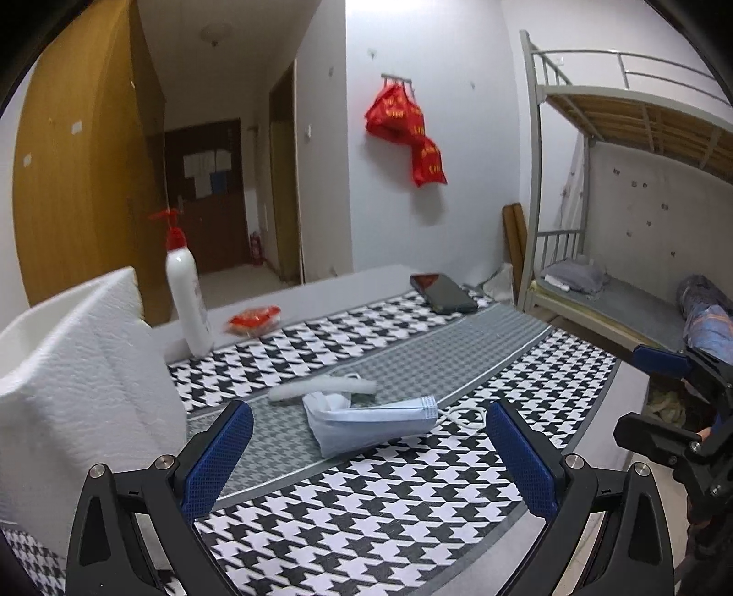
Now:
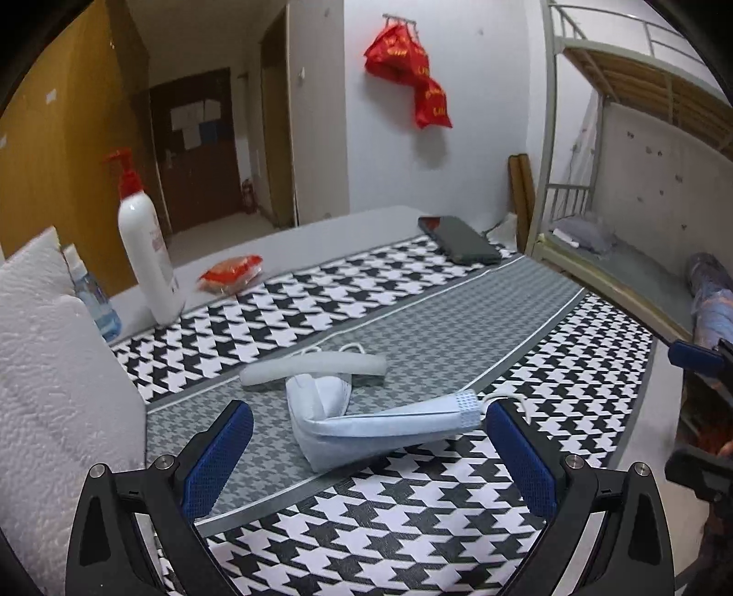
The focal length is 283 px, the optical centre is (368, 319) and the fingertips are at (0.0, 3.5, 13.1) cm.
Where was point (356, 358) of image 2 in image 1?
[355, 381]
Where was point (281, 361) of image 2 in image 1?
[298, 384]
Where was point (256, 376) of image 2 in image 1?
[280, 395]
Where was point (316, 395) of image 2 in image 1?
[326, 403]
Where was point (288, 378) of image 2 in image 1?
[304, 395]
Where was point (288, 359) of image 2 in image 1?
[304, 382]
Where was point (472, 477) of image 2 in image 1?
[438, 461]
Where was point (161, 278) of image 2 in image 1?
[199, 319]
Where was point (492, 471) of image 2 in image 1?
[454, 458]
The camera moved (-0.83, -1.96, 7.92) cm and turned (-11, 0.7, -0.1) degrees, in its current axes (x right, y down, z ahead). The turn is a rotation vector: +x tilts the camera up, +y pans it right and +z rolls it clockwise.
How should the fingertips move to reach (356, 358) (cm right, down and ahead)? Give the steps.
Match in image 1: (355, 381)
Lens distortion: small
Without the rotation = (355, 381) rotated by (11, -0.7, 0.1) degrees = (352, 326)
Parallax in y = 326 − 358 = -32 px
Pixels from centre = 326 − 319 = 7 px
Depth = (focal length × move down − pixels from centre × move ahead) ÷ parallax = (283 × (-1.96) − 7 × 7.92) ÷ (-32) = (-554.68 − 55.44) ÷ (-32) = -610.12 ÷ (-32) = 19.1 cm
Right of the camera = (x − centre x) × depth ÷ focal length = (356 − 368) × 19.1 ÷ 283 = -0.8 cm
Down from the camera = (y − centre y) × depth ÷ focal length = (358 − 319) × 19.1 ÷ 283 = 2.6 cm
From the fingertips = (right, down, depth) − fingertips = (-0.8, 2.6, 19.1) − (0.0, 3.5, 13.1) = (-0.8, -0.9, 6.0) cm
Between the fingers? no
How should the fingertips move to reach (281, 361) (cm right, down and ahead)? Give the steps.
Match in image 1: (298, 384)
Lens distortion: small
Without the rotation = (298, 384) rotated by (11, -0.7, 0.1) degrees = (296, 329)
Parallax in y = 329 − 361 = -32 px
Pixels from centre = 329 − 319 = 10 px
Depth = (focal length × move down − pixels from centre × move ahead) ÷ parallax = (283 × (-1.96) − 10 × 7.92) ÷ (-32) = (-554.68 − 79.2) ÷ (-32) = -633.88 ÷ (-32) = 19.8 cm
Right of the camera ≈ -6.4 cm
Down from the camera ≈ 3.1 cm
From the fingertips = (right, down, depth) − fingertips = (-6.4, 3.1, 19.8) − (0.0, 3.5, 13.1) = (-6.4, -0.4, 6.7) cm
Between the fingers? no
